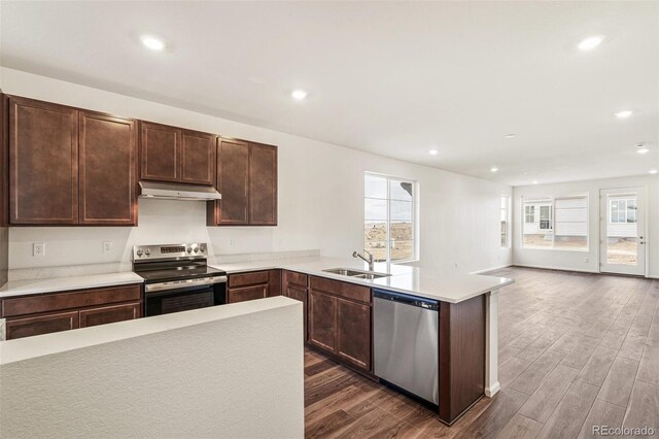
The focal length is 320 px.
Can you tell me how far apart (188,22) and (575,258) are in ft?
35.7

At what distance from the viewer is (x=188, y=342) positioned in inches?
41.3

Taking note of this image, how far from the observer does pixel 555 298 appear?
595 centimetres

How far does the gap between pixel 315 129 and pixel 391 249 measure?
2.99 metres

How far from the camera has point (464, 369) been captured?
7.86ft

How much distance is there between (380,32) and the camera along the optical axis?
211cm

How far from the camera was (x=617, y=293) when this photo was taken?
6.38 metres

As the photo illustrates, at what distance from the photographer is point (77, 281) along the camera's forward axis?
2637mm

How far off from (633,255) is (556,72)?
8544 mm

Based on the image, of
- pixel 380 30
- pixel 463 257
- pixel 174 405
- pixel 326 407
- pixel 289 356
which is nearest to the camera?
pixel 174 405

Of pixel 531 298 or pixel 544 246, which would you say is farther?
pixel 544 246

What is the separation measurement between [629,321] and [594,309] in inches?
23.1

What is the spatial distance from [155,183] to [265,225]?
1.35 metres

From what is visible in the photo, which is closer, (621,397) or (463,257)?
(621,397)

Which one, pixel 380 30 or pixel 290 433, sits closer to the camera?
pixel 290 433

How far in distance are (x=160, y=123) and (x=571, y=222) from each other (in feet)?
35.0

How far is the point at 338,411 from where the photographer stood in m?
2.43

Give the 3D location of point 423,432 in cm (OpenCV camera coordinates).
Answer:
(66, 148, 219)

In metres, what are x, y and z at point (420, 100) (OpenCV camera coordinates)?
(0.94, -1.23, 3.26)

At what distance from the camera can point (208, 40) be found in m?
2.23

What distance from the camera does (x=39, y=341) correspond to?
2.88 feet

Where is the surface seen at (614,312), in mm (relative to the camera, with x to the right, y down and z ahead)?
(4503, 1474, 4984)

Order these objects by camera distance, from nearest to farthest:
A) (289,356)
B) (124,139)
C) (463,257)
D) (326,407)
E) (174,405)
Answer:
(174,405), (289,356), (326,407), (124,139), (463,257)
